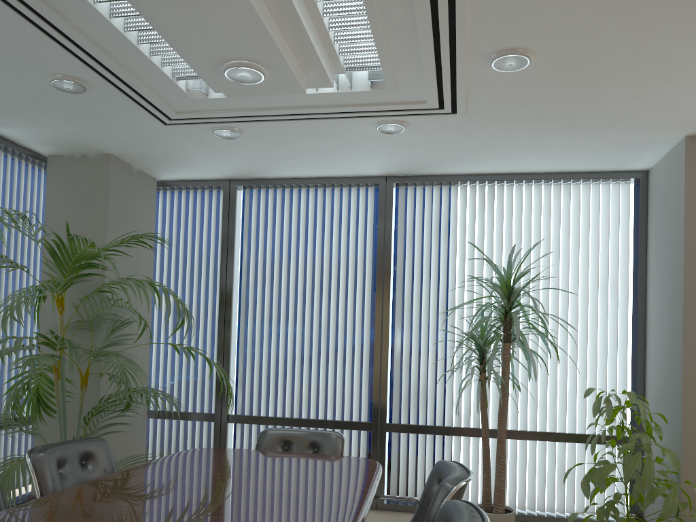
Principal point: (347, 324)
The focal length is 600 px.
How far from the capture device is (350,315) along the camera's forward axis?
5.62 meters

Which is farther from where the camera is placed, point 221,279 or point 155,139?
point 221,279

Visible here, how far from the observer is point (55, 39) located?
3.14 meters

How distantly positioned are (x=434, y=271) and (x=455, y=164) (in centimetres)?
97

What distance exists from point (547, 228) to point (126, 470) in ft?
13.0

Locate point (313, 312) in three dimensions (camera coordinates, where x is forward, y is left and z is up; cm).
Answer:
(574, 33, 11)

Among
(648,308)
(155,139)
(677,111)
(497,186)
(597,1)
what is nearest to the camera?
(597,1)

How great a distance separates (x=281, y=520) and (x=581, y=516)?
363cm

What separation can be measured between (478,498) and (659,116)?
3387 mm

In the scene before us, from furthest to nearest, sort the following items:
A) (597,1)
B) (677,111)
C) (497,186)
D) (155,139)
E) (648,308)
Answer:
(497,186), (648,308), (155,139), (677,111), (597,1)

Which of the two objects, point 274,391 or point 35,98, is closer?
point 35,98

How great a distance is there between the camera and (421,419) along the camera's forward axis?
5.47 m

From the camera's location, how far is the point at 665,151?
4611 mm

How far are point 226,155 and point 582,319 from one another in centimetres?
337

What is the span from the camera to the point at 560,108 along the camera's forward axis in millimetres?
3848

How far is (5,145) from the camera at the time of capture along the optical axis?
478 centimetres

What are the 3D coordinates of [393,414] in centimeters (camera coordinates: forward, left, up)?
(554, -42, -83)

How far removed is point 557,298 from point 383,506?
2.42 meters

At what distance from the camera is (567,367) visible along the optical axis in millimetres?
5298

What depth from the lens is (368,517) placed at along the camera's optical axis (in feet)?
16.9

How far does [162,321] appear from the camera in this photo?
236 inches

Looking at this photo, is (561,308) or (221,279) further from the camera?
(221,279)

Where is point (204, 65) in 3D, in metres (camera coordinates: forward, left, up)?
(3.00, 0.72, 1.30)
